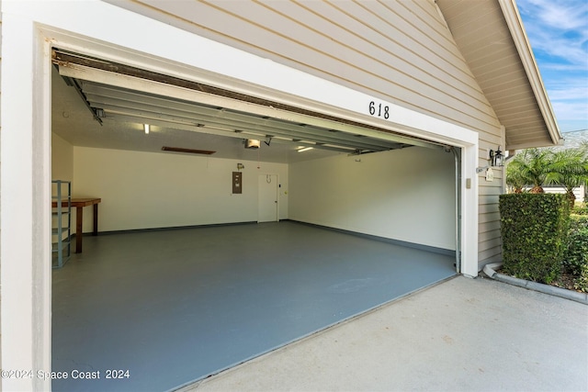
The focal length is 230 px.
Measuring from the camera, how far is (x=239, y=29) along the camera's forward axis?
159 centimetres

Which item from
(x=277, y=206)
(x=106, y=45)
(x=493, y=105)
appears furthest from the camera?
(x=277, y=206)

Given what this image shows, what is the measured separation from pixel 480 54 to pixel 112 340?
18.3 feet

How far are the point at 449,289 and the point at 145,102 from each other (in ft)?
15.2

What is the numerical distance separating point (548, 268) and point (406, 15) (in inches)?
153

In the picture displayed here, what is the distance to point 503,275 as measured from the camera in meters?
3.60

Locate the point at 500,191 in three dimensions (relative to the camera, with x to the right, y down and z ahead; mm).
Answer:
(3820, -85, 4344)

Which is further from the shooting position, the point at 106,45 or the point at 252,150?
the point at 252,150

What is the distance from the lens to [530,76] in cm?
335

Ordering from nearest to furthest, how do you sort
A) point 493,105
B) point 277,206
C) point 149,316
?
point 149,316
point 493,105
point 277,206

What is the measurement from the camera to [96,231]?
21.8 ft

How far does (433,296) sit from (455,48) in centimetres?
351

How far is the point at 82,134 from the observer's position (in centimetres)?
518

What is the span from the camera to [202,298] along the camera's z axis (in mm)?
2877

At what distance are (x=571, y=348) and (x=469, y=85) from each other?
3.42 metres

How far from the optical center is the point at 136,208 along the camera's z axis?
285 inches

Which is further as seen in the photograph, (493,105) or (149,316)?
(493,105)

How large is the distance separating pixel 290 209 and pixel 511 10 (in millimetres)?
8142

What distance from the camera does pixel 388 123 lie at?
2.58 meters

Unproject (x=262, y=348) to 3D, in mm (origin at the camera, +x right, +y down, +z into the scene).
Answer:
(-269, 1294, 1990)

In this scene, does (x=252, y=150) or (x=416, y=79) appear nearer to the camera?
(x=416, y=79)

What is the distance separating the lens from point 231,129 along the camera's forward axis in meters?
4.03

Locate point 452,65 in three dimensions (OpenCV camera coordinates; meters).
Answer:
(2.25, -1.85, 3.33)
